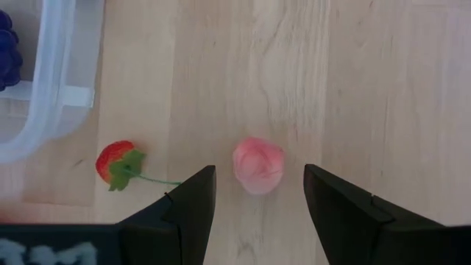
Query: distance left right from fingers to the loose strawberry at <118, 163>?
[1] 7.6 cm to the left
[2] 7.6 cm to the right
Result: [1]
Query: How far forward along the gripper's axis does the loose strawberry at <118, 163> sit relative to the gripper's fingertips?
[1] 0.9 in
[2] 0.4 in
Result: [1]
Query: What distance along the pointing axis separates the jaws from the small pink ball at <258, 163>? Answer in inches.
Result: 0.5 in
